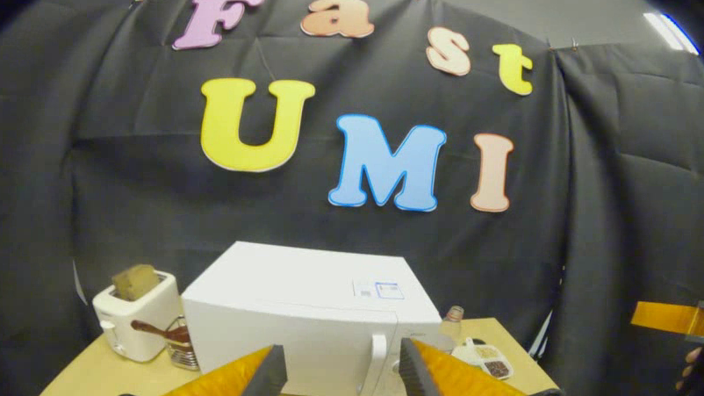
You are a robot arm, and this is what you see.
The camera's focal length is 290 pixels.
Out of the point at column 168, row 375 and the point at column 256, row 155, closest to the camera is the point at column 168, row 375.
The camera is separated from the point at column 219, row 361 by 37.8 centimetres.
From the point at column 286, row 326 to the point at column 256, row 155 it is 60.0 centimetres.
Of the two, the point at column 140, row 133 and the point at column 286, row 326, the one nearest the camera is the point at column 286, row 326.
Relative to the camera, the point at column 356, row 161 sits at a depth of 87.8 centimetres.
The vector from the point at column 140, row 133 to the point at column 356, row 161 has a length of 71.7 centimetres.
